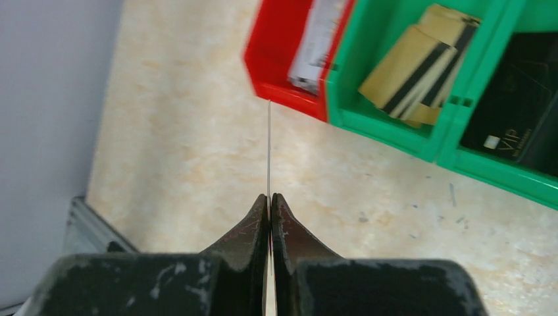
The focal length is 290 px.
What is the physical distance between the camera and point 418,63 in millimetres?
299

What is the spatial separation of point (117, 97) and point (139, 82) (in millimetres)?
88

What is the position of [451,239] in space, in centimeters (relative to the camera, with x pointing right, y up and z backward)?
(18.1, -8.4, -29.7)

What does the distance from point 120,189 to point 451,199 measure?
2.069ft

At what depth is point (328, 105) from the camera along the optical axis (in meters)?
0.311

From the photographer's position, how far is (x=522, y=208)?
0.267 metres

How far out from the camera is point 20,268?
705 mm

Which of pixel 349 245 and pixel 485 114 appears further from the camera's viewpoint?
pixel 349 245

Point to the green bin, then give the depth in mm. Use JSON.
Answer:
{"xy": [395, 125], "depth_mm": 289}

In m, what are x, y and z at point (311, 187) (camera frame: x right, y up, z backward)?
(0.043, -0.038, -0.383)

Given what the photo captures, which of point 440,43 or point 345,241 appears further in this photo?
point 345,241

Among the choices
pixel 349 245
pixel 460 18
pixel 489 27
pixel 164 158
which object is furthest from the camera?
pixel 164 158

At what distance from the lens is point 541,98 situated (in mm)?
233

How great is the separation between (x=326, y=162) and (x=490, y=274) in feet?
0.679

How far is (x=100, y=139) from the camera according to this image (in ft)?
2.225

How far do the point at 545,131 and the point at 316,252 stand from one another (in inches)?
10.34

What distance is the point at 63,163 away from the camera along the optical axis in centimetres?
70.0

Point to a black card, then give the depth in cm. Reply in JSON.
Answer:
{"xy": [513, 118], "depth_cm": 24.4}

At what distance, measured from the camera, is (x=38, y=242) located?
0.718m
